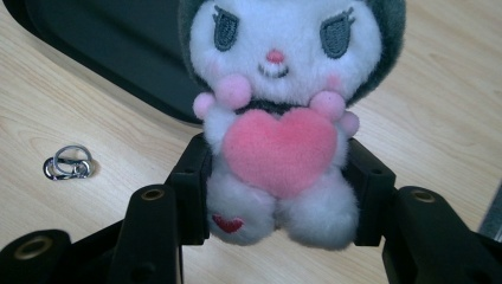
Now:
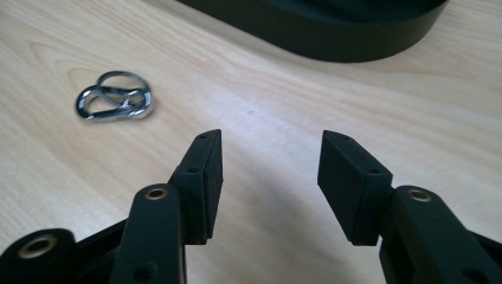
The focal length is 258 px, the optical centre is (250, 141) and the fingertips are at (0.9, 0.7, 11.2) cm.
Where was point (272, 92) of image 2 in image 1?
[166, 154]
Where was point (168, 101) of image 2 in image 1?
[102, 162]
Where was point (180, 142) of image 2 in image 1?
[116, 191]
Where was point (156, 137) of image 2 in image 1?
[100, 188]
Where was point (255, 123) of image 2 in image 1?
[156, 176]
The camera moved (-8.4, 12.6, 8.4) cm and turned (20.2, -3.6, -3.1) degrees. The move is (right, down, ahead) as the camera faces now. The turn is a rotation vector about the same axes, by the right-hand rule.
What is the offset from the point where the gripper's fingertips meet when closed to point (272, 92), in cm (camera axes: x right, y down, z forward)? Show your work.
Match in image 1: (166, 154)
Lens distortion: small
Corrected for the turn = (166, 154) rotated by (-20.2, 3.6, 3.1) degrees = (175, 245)
Disparity in y = 245 - 92 = 153 px
Pixels from centre = 245 - 141 = 104 px
Depth = (focal length * move down - pixels from centre * move ahead) / disparity = (258 * 12.6 - 104 * 8.4) / 153 = (3250.8 - 873.6) / 153 = 2377.2 / 153 = 15.5 cm
Right of the camera = (x - centre x) * depth / focal length = (272 - 250) * 15.5 / 258 = 1.3 cm
Down from the camera = (y - centre y) * depth / focal length = (92 - 141) * 15.5 / 258 = -2.9 cm
From the fingertips = (right, down, depth) - fingertips = (1.3, -2.9, 15.5) - (0.9, 0.7, 11.2) = (0.4, -3.6, 4.3) cm
Between the fingers? no
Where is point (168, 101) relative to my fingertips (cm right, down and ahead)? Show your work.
Match in image 1: (102, 162)
Lens distortion: small
Corrected for the turn = (102, 162) rotated by (-20.2, 3.6, 3.1) degrees = (107, 249)
Disparity in y = 249 - 101 = 148 px
Pixels from centre = 249 - 141 = 108 px
Depth = (focal length * move down - pixels from centre * move ahead) / disparity = (258 * 12.6 - 108 * 8.4) / 148 = (3250.8 - 907.2) / 148 = 2343.6 / 148 = 15.8 cm
Right of the camera = (x - centre x) * depth / focal length = (168 - 250) * 15.8 / 258 = -5.0 cm
Down from the camera = (y - centre y) * depth / focal length = (101 - 141) * 15.8 / 258 = -2.4 cm
From the fingertips = (right, down, depth) - fingertips = (-5.0, -2.4, 15.8) - (0.9, 0.7, 11.2) = (-5.9, -3.1, 4.6) cm
Between the fingers? no
